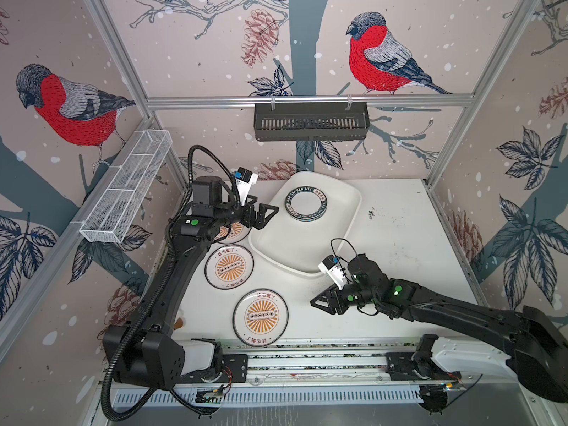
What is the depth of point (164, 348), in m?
0.398
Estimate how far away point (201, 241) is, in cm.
52.1
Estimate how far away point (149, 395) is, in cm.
43.5
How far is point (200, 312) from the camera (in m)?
0.851
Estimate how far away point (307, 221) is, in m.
1.068
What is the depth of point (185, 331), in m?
0.846
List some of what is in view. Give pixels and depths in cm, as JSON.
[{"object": "green rim plate", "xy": [303, 203], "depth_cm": 112.2}]
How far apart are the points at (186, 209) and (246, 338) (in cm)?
46.3
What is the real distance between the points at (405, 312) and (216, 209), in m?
0.492
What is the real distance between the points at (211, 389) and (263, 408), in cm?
15.6
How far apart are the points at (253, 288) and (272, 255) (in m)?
0.142
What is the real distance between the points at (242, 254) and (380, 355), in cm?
57.2
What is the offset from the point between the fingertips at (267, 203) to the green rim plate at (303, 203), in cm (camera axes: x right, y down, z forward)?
11.9, -0.2, 36.6
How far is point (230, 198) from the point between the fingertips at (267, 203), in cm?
10.9
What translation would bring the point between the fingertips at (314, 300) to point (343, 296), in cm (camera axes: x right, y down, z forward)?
7.0, -3.9, -7.5
